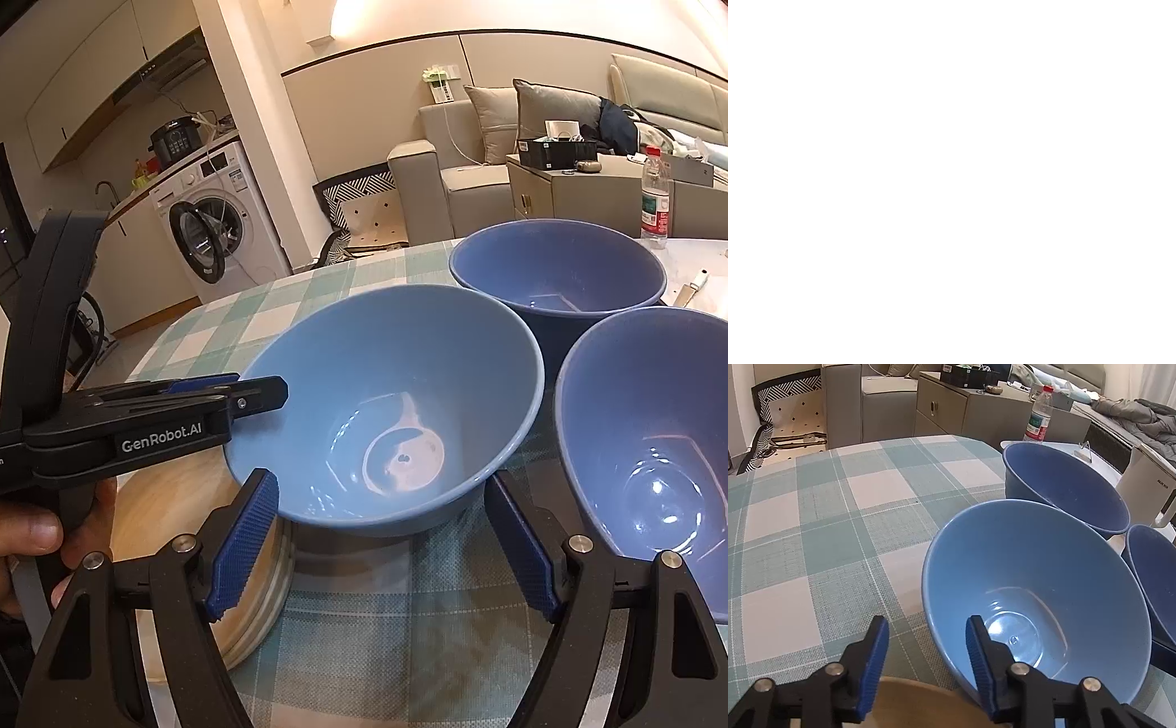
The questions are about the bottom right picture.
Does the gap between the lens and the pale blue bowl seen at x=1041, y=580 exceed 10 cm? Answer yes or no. Yes
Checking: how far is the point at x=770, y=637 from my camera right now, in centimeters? About 15.4 cm.
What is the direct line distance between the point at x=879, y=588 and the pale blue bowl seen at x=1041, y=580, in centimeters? It's about 14.4 cm.
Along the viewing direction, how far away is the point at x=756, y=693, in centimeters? It's about 5.0 cm away.
